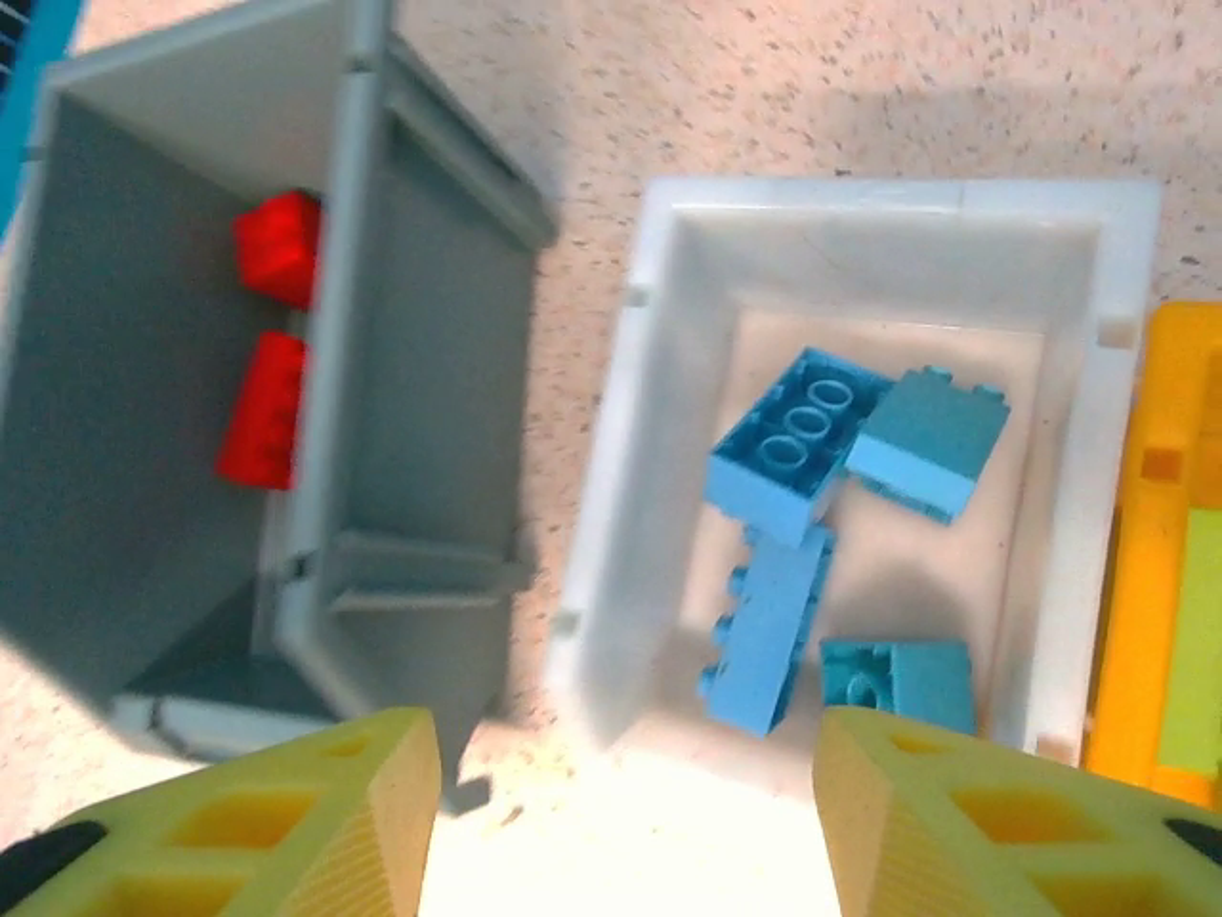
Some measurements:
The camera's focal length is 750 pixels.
If the image were cropped to keep only x >= width / 2, would the lime green lego at (1190, 746) be cut out?
no

From the camera's view, to catch the blue brick at (774, 476) before it topples sideways into the lime green lego at (1190, 746), put the support on its right or left side?
right

